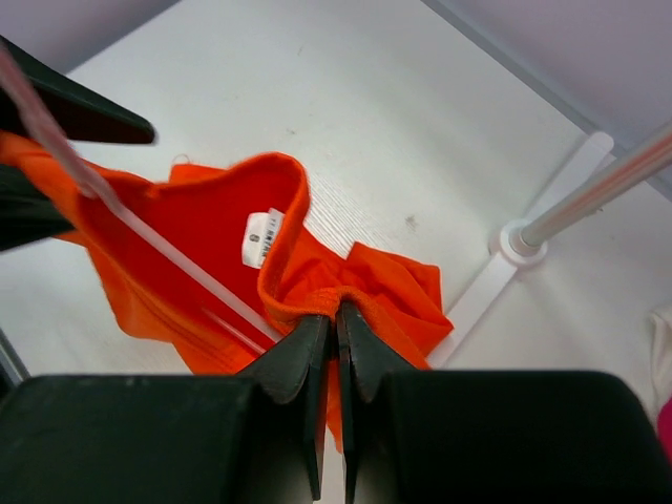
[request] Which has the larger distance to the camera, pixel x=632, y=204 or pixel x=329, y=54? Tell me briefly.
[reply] As for pixel x=632, y=204 and pixel x=329, y=54, the farther away is pixel x=329, y=54.
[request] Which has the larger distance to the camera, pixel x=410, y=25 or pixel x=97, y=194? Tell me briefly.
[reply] As for pixel x=410, y=25 and pixel x=97, y=194, the farther away is pixel x=410, y=25.
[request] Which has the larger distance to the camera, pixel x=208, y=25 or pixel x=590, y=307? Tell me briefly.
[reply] As for pixel x=208, y=25 and pixel x=590, y=307, the farther away is pixel x=208, y=25.
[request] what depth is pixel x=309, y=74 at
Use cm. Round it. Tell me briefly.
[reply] The depth of pixel x=309, y=74 is 57 centimeters.
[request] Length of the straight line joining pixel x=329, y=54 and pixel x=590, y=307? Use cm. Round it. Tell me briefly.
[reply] The distance from pixel x=329, y=54 to pixel x=590, y=307 is 46 centimeters.
